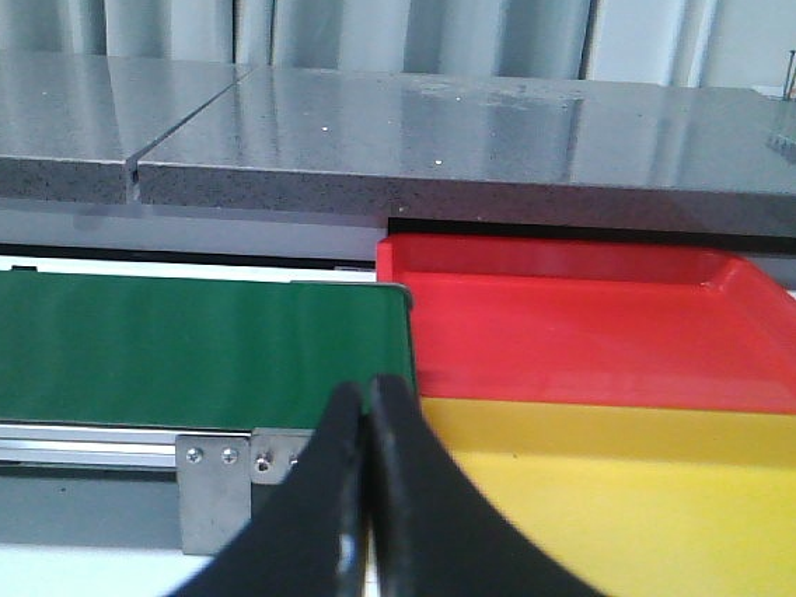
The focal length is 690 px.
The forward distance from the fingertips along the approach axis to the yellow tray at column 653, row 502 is 8 inches.
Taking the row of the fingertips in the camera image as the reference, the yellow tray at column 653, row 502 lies below it.
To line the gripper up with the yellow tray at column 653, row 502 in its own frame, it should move 6 inches right and 7 inches down.
